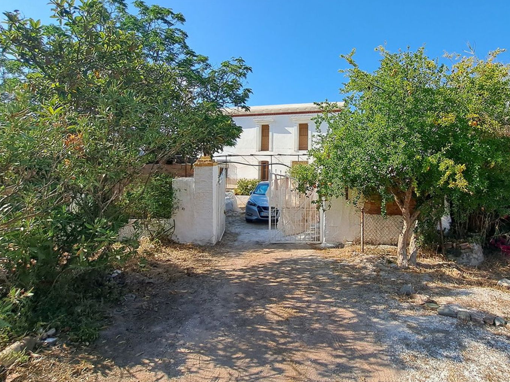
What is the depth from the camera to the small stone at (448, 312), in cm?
443.0
